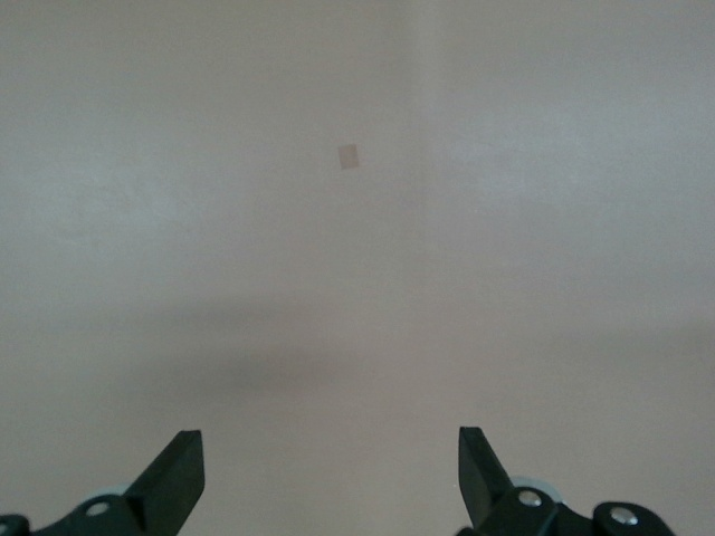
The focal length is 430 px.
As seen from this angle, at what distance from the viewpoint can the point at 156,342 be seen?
0.60 metres

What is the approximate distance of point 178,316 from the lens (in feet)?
1.94

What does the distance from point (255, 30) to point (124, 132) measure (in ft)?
0.71

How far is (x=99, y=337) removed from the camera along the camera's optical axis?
0.60 metres

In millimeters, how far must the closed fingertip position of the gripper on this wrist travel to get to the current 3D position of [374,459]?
484

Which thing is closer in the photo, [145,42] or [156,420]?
[145,42]

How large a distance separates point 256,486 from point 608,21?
2.513ft

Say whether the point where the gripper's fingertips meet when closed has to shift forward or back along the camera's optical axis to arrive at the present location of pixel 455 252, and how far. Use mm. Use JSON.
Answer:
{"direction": "forward", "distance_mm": 400}

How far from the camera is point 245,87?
1.803 ft

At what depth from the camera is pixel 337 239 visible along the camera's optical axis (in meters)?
0.57

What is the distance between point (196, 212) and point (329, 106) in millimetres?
222

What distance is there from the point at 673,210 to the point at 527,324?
23.1 cm

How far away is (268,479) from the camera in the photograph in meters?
0.61

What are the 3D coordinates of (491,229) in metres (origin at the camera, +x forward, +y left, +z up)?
(0.558, -0.168, 0.056)

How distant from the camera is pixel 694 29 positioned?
51.9 cm

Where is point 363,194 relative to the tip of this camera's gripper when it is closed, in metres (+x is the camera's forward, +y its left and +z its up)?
(0.396, -0.014, 0.163)

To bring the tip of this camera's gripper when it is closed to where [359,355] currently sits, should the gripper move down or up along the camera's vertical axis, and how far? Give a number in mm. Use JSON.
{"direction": "down", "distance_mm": 50}

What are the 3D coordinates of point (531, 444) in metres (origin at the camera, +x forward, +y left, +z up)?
(0.592, -0.234, -0.237)

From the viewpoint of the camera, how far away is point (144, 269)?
1.917 feet

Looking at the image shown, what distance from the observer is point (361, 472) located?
607 mm

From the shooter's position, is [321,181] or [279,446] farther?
[279,446]

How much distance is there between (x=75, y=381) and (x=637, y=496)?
0.80 meters

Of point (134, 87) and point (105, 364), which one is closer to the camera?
point (134, 87)

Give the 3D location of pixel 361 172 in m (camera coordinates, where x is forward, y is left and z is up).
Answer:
(0.557, -0.001, 0.129)

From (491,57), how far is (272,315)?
432 millimetres
